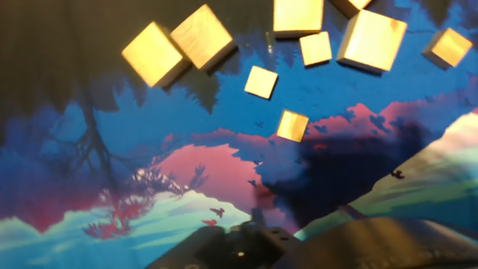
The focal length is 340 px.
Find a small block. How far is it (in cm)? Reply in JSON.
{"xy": [263, 78], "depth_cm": 38.2}
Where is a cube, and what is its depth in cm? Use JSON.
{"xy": [449, 47], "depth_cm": 35.9}
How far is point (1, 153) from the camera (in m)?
0.46
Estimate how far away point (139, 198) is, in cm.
45.1
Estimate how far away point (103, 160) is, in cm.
44.8
